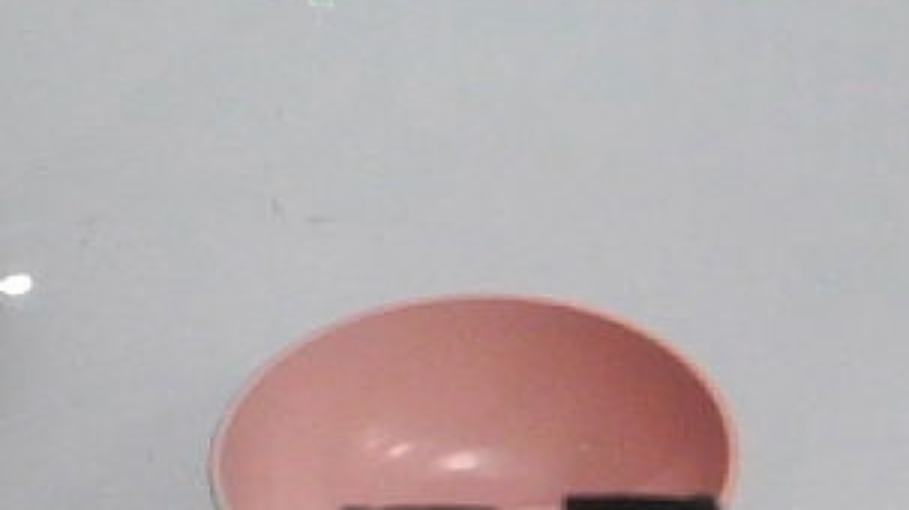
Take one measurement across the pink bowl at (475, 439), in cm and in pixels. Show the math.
Physical span ≈ 13.6 cm
Opposite edges: (208, 464), (732, 438)
Span in the image = √((732 − 208)² + (464 − 438)²) = 525 px
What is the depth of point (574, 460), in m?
0.430
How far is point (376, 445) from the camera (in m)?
0.425
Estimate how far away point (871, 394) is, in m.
0.493
